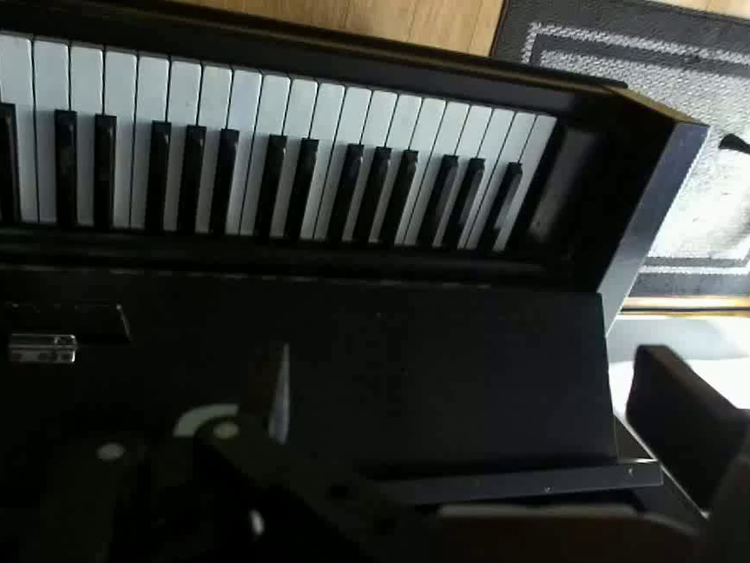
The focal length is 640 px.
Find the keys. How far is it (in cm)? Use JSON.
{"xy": [167, 152], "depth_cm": 51.9}
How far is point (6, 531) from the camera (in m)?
0.41
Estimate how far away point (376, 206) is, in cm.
59.9
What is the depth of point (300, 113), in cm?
53.1
